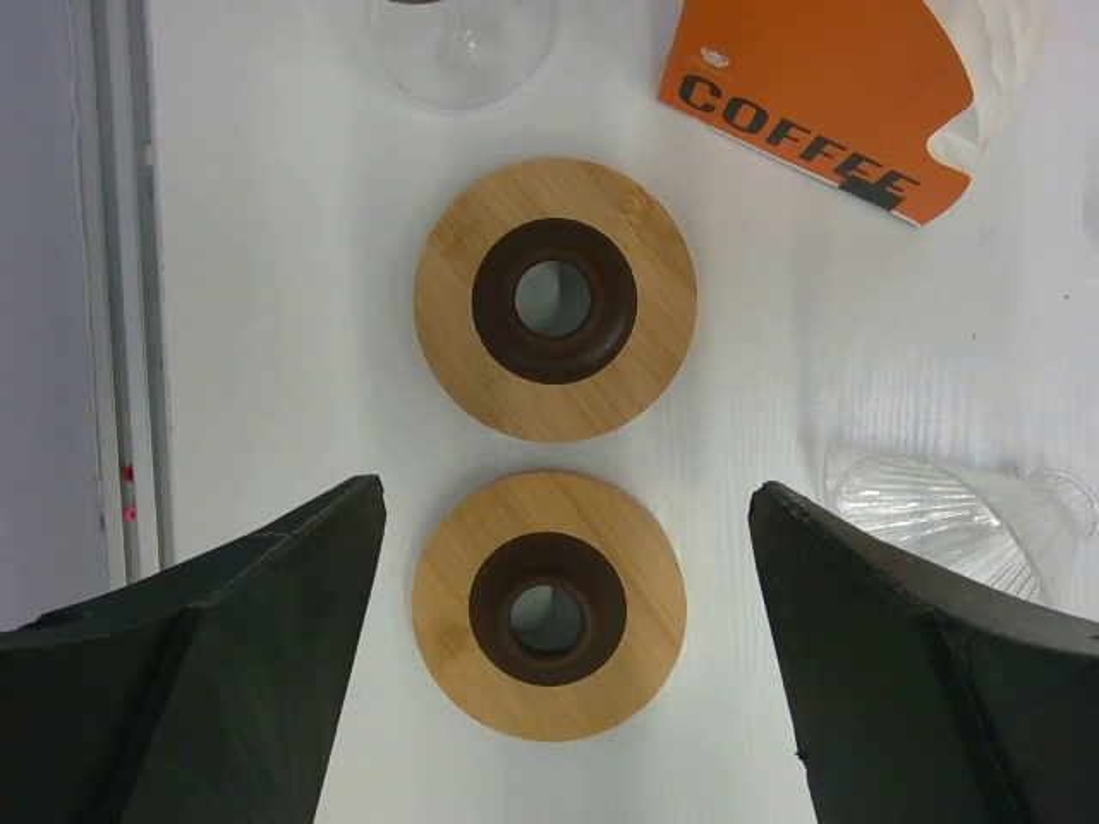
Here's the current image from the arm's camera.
Q: Seen from the camera, which is farther off, the orange box or the bamboo disc at (577, 385)?
A: the bamboo disc
Q: What's the actual width across the bamboo disc at (577, 385)?
A: 11.8cm
Q: Give me the direct distance from the bamboo disc at (577, 385) to the orange box at (842, 86).
A: 14.5cm
